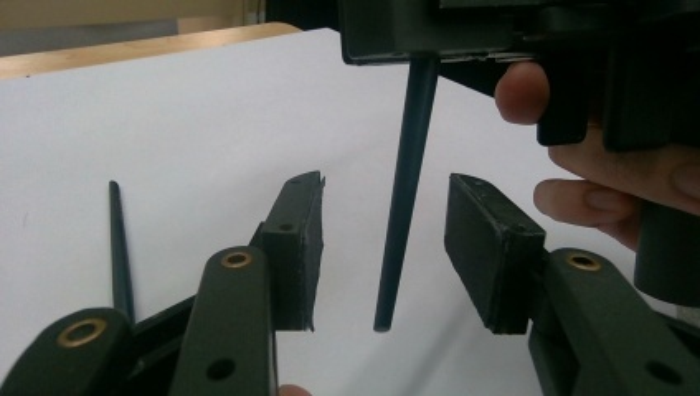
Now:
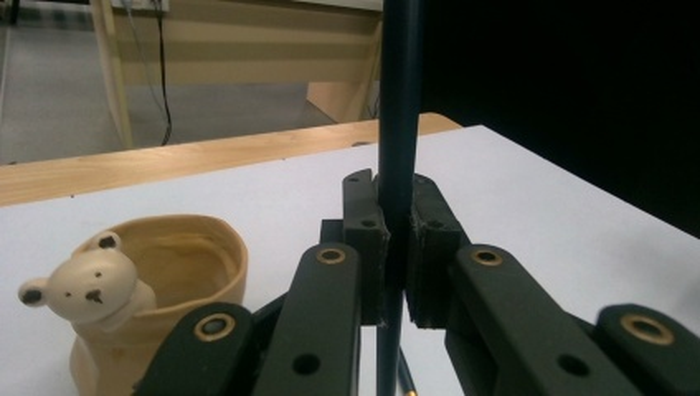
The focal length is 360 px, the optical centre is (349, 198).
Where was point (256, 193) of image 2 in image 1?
out of view
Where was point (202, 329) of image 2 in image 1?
on the gripper
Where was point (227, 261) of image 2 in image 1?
out of view
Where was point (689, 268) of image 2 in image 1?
[515, 139]
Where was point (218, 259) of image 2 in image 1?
out of view
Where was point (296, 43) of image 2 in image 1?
out of view
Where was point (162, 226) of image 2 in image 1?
out of view
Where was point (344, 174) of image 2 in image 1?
[122, 87]
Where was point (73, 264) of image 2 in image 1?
out of view
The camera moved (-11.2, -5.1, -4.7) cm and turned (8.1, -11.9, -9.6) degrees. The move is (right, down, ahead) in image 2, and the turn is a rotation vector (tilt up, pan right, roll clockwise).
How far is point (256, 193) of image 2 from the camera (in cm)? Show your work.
Same point in image 1: out of view, so can't triangulate
Depth: about 35.3 cm
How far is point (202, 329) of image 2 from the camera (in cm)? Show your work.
Same point in image 1: it moves with the camera, so can't triangulate
Depth: about 5.9 cm
